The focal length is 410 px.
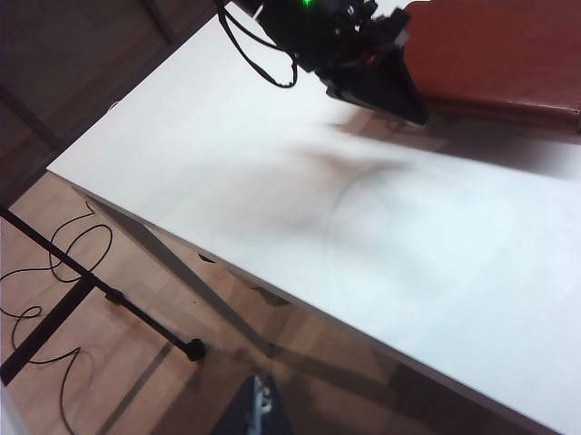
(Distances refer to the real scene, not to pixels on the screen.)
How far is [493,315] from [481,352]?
2.6cm

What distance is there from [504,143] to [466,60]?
83 mm

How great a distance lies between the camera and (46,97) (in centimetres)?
239.4

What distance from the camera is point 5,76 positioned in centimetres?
222.2

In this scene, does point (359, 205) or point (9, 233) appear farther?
point (9, 233)

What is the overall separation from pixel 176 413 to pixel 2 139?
1988 mm

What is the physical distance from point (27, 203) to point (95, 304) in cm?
117.4

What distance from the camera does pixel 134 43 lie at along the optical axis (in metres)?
2.649

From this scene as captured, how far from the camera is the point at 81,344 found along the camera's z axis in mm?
1458

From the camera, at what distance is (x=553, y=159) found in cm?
32.2

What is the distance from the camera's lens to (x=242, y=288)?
134.6 cm

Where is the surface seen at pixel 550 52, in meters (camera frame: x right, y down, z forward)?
(0.205, -0.132, 0.332)

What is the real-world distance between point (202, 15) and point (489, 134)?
9.254ft

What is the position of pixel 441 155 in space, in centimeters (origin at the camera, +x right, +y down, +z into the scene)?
(13.0, -5.4, 36.9)

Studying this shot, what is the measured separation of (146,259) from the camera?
1.638m

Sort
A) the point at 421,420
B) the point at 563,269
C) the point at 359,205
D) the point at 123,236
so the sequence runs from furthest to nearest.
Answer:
the point at 123,236 → the point at 421,420 → the point at 359,205 → the point at 563,269

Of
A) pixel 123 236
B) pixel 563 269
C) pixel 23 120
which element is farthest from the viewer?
pixel 23 120

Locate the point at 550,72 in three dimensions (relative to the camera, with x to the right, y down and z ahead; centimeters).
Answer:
(19.7, -11.1, 31.9)

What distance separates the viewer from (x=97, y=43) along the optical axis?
2.498 meters

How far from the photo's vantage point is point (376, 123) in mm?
432

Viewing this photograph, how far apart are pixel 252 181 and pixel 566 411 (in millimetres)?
333

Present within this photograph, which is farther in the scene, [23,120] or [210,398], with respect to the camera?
[23,120]

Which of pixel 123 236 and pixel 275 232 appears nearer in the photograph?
pixel 275 232
